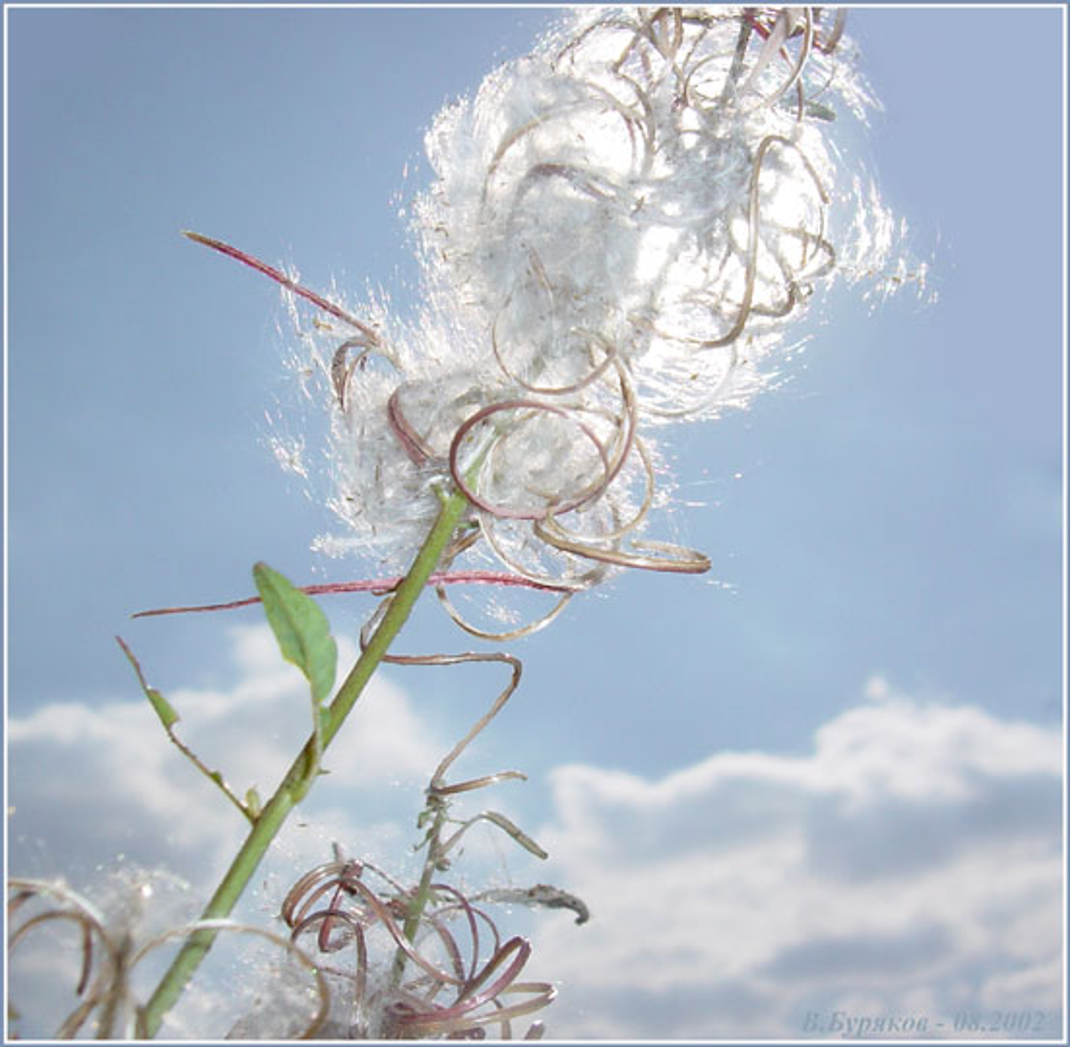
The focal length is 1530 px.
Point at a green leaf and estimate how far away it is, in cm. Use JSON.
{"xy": [299, 631], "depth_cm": 24.1}
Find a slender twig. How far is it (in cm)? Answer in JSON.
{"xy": [301, 764], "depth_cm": 25.0}
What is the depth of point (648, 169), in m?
0.284
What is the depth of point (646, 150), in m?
0.285
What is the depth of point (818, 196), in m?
0.298
